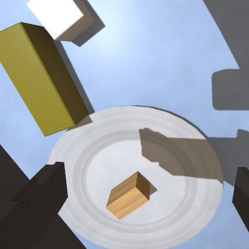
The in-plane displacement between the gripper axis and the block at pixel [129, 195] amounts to 30 millimeters left and 106 millimeters down.
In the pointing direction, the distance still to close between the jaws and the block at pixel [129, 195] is 112 millimeters.
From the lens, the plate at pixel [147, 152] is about 271 millimeters away.
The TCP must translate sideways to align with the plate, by 5 millimeters left.
